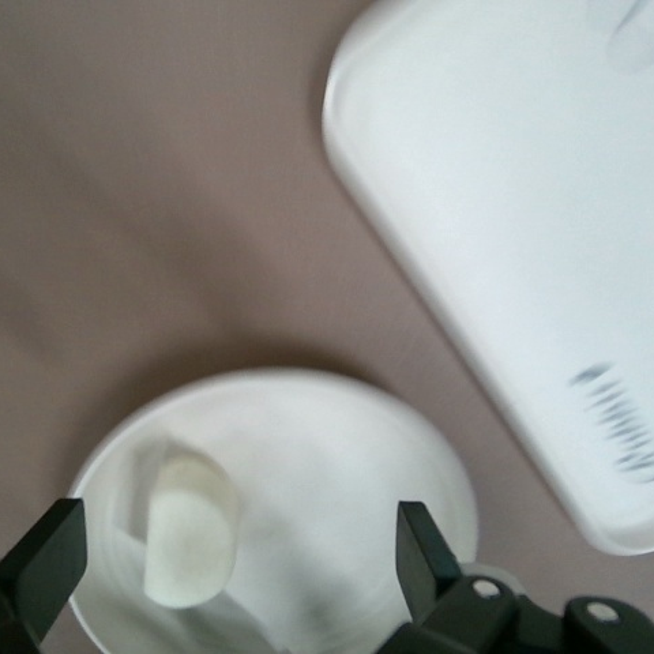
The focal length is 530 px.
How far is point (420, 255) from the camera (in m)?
0.230
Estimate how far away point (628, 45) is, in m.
0.209
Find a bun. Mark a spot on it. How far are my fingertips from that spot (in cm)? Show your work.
Where the fingertips would meet: pixel (240, 532), depth ≈ 16.4 cm
Bun: pixel (191, 527), depth ≈ 24.2 cm
Ahead = object depth − fingertip depth = 24.2 − 16.4 = 7.8 cm
Right of the fingertips ≈ -2.8 cm
Down from the fingertips ≈ 2.7 cm
Distance = √(ahead² + right² + down²) = √(7.8² + (-2.8)² + 2.7²) = 8.7 cm
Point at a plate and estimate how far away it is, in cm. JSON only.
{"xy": [326, 463], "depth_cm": 26.1}
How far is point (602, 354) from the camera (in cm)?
25.3
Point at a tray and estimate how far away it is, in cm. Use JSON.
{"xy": [529, 205], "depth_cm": 22.6}
